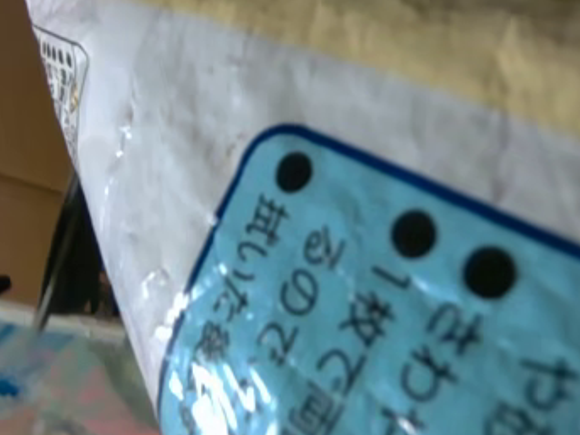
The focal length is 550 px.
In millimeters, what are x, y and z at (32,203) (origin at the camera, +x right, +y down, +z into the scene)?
(-387, -20, 846)

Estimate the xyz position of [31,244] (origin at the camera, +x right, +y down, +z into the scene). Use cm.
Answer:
(-39.7, 4.2, 86.1)

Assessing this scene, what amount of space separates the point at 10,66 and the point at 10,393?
0.546m

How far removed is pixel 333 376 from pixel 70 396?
41.22 inches

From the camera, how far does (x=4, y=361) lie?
933mm

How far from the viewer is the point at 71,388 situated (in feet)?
3.226

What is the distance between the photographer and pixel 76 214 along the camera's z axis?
476 mm

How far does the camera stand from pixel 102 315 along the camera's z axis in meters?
0.533

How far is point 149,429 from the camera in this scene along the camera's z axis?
41.48 inches

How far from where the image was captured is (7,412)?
0.961 metres

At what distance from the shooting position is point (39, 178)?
838mm

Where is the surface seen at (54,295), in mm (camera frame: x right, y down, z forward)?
(-212, 71, 503)

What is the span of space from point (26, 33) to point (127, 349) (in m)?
0.540

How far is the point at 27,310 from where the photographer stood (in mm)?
921

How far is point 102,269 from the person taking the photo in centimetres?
51.1
